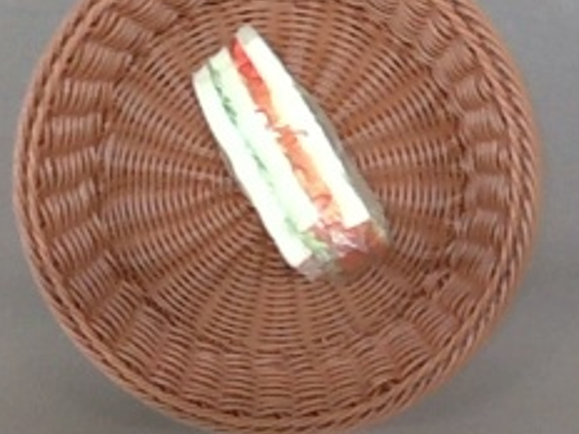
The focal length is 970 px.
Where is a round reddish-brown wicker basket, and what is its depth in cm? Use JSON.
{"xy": [160, 273], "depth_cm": 59.9}
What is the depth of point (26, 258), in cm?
61.1
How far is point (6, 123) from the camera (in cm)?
59.1
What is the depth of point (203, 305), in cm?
60.3
